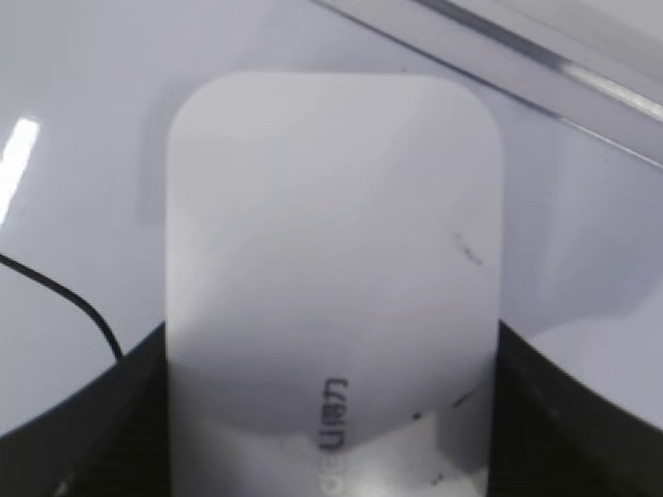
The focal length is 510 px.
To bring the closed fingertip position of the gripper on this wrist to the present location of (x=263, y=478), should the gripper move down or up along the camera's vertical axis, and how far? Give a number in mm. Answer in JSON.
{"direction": "down", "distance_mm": 21}

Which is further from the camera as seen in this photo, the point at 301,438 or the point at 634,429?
the point at 301,438

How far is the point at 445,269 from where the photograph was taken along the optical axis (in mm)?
92

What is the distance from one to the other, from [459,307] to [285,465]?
44 millimetres

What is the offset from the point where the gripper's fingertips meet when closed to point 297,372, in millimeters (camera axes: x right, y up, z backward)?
(-5, -1, 28)

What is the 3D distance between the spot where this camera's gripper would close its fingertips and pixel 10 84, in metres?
0.099

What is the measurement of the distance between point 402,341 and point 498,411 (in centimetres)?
2.1

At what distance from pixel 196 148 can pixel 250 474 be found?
0.199ft

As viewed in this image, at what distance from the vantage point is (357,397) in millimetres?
93

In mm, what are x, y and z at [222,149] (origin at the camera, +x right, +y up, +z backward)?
(-20, 14, -89)

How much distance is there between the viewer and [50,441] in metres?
0.067

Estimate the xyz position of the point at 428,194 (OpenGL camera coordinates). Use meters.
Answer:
(0.017, 0.006, -0.090)

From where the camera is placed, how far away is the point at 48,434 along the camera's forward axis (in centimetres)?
6.9

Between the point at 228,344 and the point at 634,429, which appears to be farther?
the point at 228,344

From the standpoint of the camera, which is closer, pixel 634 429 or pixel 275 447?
pixel 634 429

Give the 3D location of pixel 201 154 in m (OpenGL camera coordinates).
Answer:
(-0.023, 0.013, -0.089)

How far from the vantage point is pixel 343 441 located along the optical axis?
94mm

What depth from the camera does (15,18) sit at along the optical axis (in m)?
0.124

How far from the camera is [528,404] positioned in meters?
0.080

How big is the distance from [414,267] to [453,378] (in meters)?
0.022

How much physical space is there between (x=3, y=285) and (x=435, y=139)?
0.374ft

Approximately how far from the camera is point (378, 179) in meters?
0.090

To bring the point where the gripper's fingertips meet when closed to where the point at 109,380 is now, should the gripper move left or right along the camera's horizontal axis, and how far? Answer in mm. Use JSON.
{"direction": "left", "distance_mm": 36}

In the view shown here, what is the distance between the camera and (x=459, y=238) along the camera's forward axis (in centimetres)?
9.1
